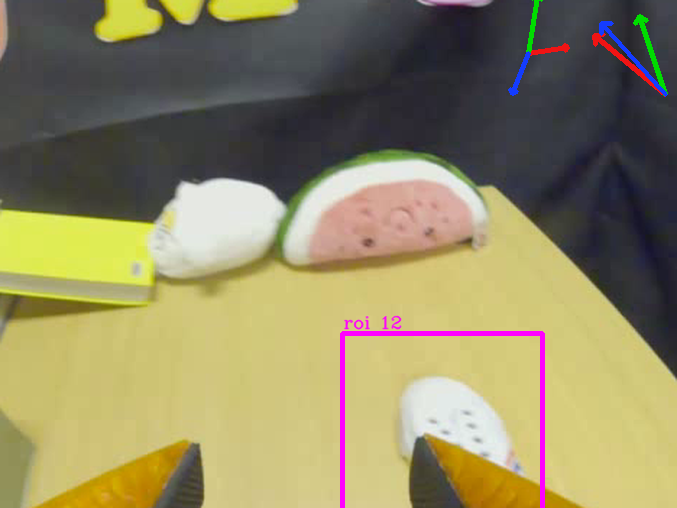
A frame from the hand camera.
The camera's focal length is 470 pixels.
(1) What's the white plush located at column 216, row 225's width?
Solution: Something like 17.9 cm.
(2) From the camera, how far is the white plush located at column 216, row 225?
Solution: About 59.4 cm.
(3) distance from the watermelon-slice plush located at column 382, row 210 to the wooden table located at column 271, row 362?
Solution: approx 27.0 cm
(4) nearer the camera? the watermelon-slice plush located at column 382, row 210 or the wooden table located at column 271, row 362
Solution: That's the wooden table.
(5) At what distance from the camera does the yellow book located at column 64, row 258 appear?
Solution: The camera is 56.1 cm from the yellow book located at column 64, row 258.
